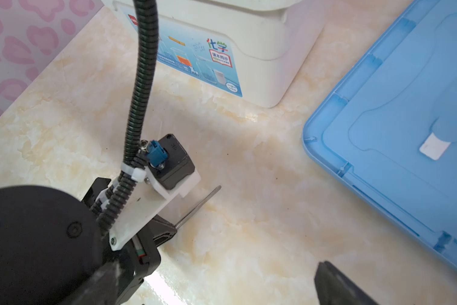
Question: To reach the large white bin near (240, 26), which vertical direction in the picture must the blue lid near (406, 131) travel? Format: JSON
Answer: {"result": "up"}

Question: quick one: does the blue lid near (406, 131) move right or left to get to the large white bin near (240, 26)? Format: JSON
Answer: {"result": "left"}

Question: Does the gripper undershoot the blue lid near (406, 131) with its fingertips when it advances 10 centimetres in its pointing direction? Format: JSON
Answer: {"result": true}

